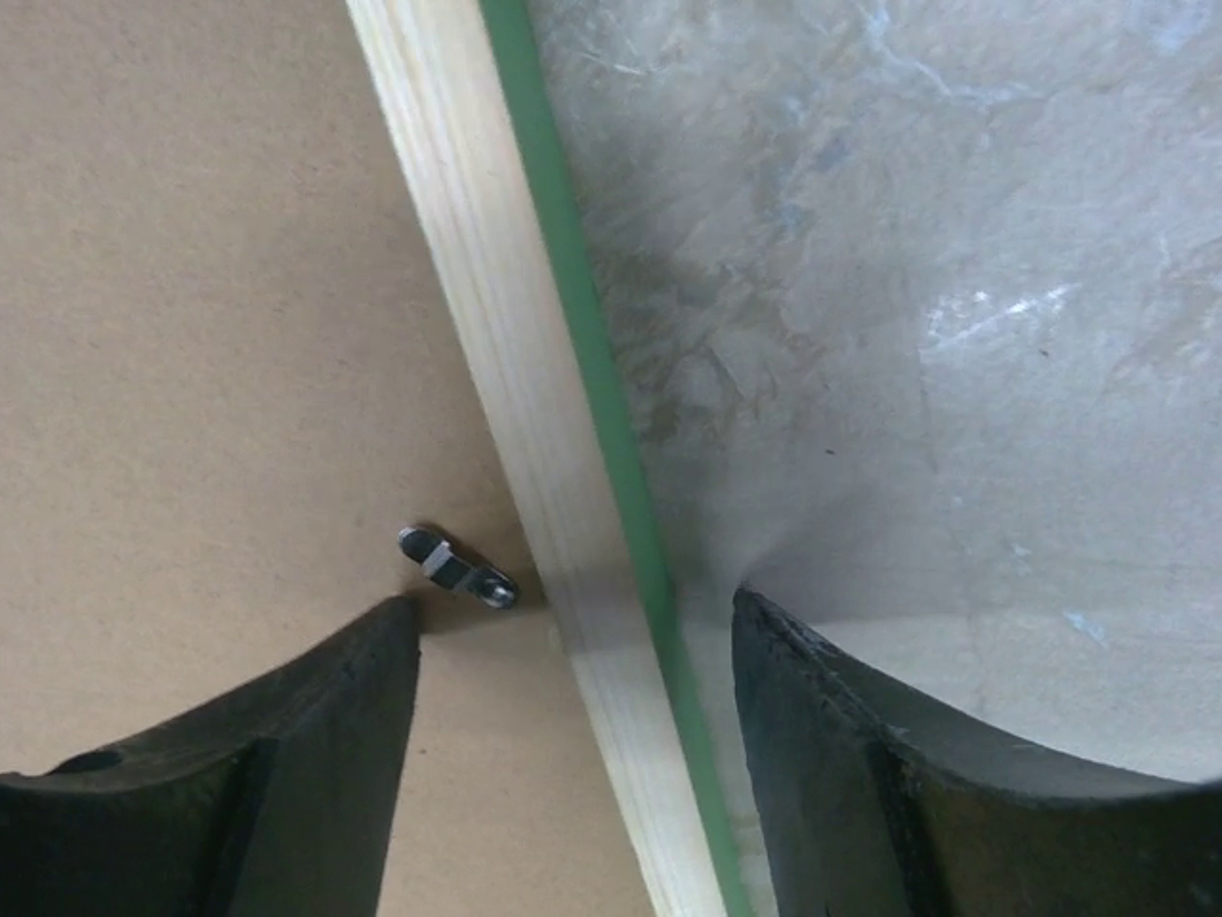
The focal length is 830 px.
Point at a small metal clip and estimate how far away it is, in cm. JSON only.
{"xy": [459, 574], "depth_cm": 15.3}
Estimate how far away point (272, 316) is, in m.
0.14
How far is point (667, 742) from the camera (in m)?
0.15
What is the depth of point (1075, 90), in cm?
10.1
